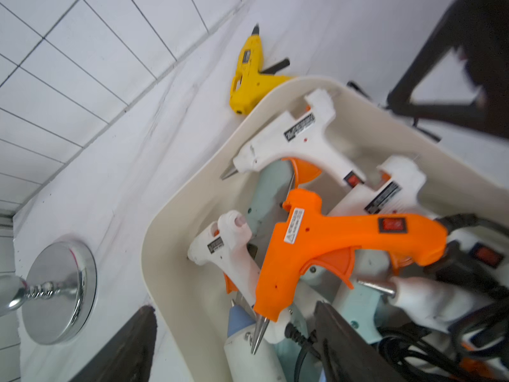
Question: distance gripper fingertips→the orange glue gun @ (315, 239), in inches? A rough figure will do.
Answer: 3in

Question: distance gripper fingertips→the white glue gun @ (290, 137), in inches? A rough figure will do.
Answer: 6in

